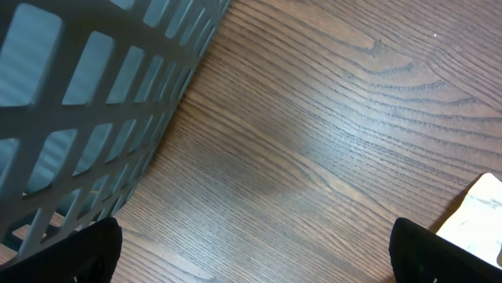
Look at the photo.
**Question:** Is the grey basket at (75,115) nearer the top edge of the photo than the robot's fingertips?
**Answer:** Yes.

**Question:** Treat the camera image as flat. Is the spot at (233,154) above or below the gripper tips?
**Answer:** The spot at (233,154) appears above the gripper tips in the camera image.

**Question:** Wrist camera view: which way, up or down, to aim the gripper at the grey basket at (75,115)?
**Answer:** Nudge it up.

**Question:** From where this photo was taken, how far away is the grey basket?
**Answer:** The grey basket sits about 9.2 cm away.

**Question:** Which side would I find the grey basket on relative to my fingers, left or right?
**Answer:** The answer is left.

